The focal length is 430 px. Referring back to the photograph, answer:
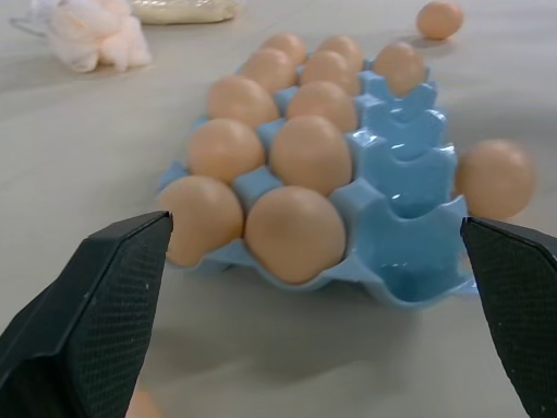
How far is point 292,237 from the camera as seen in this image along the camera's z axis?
166 millimetres

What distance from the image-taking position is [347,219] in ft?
0.615

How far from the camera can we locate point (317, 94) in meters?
0.239

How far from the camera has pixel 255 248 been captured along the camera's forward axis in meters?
0.171

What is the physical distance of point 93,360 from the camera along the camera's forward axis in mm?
64

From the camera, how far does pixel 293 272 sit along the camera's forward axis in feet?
0.552

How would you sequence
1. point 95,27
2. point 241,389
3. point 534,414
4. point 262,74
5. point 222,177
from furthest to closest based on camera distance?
point 95,27
point 262,74
point 222,177
point 241,389
point 534,414

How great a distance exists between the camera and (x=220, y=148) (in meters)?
0.211

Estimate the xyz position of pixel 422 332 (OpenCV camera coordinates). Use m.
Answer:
(0.060, 0.052, 0.180)

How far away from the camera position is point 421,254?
18.7cm

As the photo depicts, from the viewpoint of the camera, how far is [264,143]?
224mm

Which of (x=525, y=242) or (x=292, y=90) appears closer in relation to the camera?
(x=525, y=242)

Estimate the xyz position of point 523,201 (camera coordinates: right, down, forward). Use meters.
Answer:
(0.127, -0.004, 0.219)

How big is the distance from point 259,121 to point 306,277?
4.72 inches

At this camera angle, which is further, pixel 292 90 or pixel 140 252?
pixel 292 90

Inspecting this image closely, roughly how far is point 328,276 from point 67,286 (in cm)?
10.7

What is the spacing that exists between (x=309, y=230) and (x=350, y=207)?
1.15 inches

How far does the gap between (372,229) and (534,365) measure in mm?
116

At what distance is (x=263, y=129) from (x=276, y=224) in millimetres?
80

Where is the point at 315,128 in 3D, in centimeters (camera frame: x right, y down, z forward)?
(1.8, -3.9, 20.9)

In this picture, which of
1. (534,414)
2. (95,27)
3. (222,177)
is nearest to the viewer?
(534,414)

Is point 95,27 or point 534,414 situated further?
point 95,27

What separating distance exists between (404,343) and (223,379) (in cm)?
7.4
